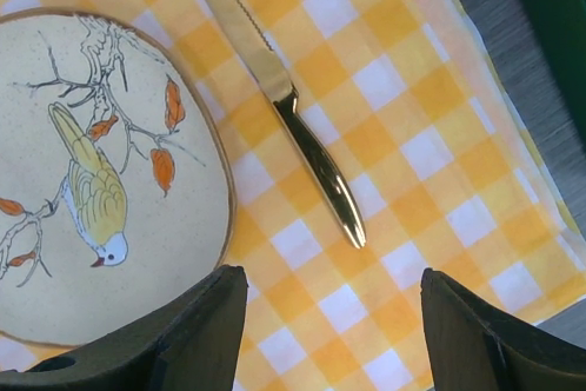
Question: How far from the tips of my gripper is the orange-and-white checked cloth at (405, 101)?
Answer: 16.8 centimetres

Question: How far from the tips of my gripper is the bird plate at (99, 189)?
Answer: 20.3 centimetres

Question: How far from the tips of my gripper is the gold knife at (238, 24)?
Answer: 19.7 centimetres

